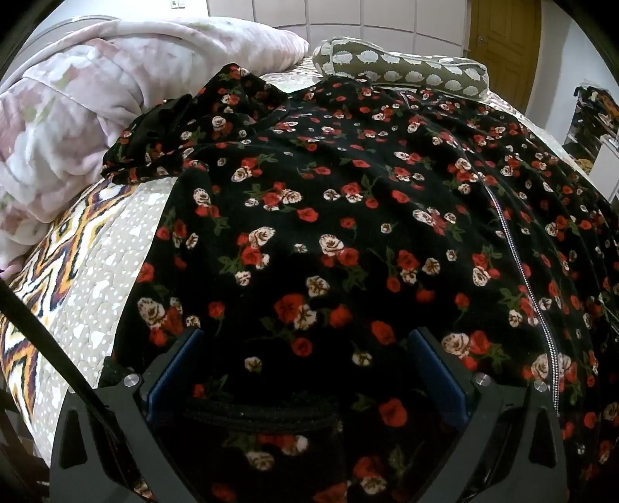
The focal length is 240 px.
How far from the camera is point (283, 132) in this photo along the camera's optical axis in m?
0.212

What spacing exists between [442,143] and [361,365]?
19.7 cm

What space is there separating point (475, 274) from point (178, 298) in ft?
0.541

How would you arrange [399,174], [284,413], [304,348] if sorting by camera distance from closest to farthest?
1. [284,413]
2. [304,348]
3. [399,174]

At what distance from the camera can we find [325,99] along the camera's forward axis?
0.270 m

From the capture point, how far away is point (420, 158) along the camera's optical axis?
18.5 centimetres

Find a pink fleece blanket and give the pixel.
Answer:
[77,128]

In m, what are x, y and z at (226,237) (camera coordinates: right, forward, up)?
(-0.049, 0.137, 0.013)

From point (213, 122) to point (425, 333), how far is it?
244mm

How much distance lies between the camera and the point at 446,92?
1.194 feet

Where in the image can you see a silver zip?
(518,263)

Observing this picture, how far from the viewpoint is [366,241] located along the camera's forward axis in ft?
0.436

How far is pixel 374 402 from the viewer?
75 millimetres

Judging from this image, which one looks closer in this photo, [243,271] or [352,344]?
[352,344]

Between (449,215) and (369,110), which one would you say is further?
(369,110)

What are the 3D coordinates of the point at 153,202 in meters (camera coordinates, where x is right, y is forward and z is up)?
(-0.138, 0.178, 0.052)

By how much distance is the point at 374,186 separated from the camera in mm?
159

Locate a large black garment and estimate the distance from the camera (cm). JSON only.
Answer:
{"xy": [348, 217], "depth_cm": 14.4}

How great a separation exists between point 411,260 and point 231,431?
120mm

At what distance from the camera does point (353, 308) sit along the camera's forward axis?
103 mm
